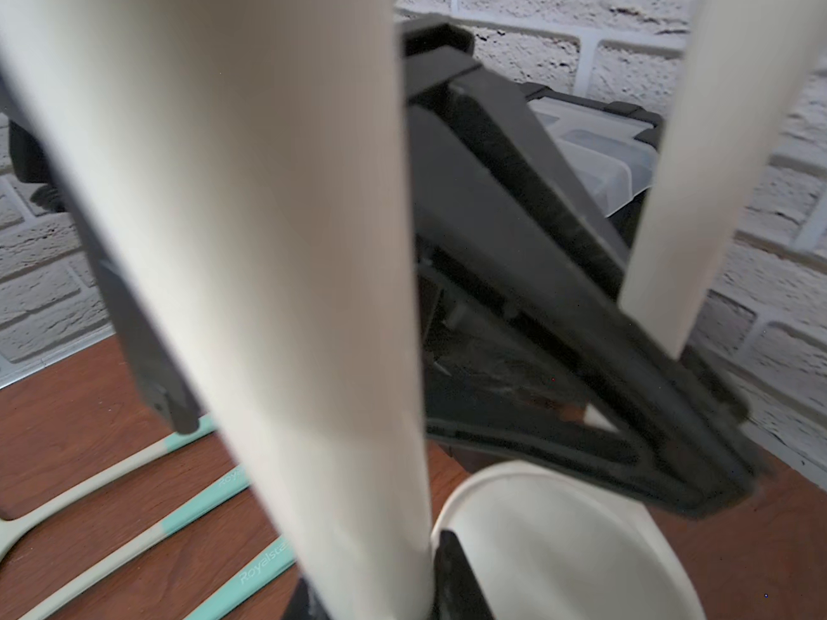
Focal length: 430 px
Q1. Should the end effector go left or right so it's aligned with the teal handle at pixel (271, 563)? Use a full sentence.
A1. From the hand's current position, the teal handle at pixel (271, 563) is to the left.

Q2. Along the tool's pointing axis, how far past the tip is the teal handle at pixel (271, 563)? Use a full sentence.
A2. Projected onto the approach axis, the distance from the fingertips to the teal handle at pixel (271, 563) comes to 4.5 inches.

Q3. In the wrist camera's image, what's the vertical gap between the teal handle at pixel (271, 563) and the gripper's pointing direction? Use a full sentence.
A3. Relative to where the jaws point in the wrist view, the teal handle at pixel (271, 563) is 6.5 inches down.

